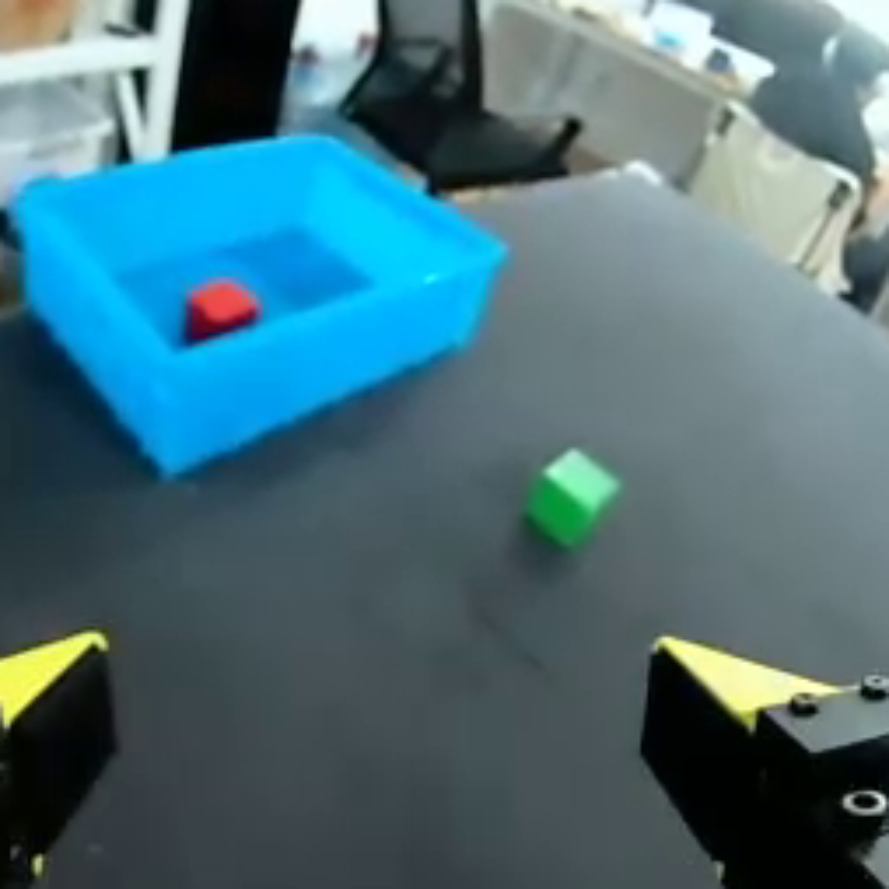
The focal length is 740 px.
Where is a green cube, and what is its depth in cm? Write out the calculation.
Pixel: (575, 491)
Opposite edges: (543, 533), (594, 462)
Size in the image = √((594 − 543)² + (533 − 462)²) = 87 px
Actual size ≈ 4.3 cm
Depth = focal length × actual size ÷ size in the image = 740 × 4.3 ÷ 87 = 36.6 cm
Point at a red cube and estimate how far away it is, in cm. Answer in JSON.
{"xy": [218, 309], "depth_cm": 37.8}
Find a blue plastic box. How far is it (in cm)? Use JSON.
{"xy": [411, 306], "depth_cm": 38.6}
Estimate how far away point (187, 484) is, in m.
0.323
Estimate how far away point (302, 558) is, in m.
0.307
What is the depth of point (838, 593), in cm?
36.6
